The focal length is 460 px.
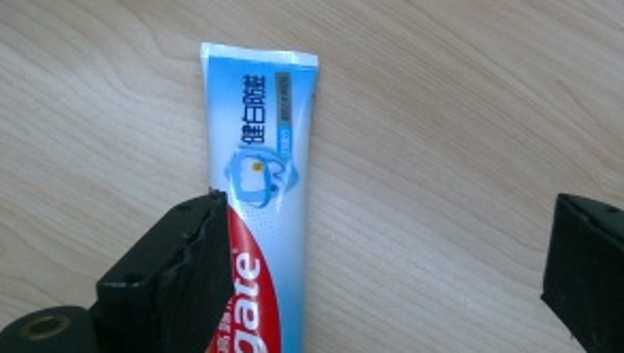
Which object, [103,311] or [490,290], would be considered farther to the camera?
[490,290]

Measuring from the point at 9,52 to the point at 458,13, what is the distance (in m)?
0.236

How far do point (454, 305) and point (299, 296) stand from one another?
0.078m

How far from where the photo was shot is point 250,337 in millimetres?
182

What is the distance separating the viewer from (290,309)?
191mm

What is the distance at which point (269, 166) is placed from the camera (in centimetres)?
20.7

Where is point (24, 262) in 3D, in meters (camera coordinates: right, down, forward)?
(-0.125, 0.038, 0.211)

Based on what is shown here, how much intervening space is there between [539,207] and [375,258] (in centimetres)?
9.2

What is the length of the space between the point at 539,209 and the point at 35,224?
0.797 ft

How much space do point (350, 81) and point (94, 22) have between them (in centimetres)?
13.5

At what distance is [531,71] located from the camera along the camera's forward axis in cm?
25.6

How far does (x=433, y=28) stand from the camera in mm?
260

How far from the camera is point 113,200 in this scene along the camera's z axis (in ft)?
0.726

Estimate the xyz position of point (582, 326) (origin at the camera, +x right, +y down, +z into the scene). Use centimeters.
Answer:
(5.0, 2.8, 8.1)

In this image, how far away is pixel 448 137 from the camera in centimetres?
24.1

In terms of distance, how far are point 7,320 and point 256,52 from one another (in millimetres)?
164

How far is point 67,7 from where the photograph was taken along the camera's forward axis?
24.9cm

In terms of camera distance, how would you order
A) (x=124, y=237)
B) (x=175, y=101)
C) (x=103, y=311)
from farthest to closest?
(x=175, y=101) > (x=124, y=237) > (x=103, y=311)

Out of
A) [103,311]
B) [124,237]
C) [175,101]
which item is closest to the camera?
[103,311]

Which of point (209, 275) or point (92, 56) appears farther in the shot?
point (92, 56)

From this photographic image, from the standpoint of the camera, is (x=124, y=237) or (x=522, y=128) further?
(x=522, y=128)

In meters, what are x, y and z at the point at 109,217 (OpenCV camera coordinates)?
(-0.092, 0.019, 0.219)

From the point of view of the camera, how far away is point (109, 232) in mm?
217
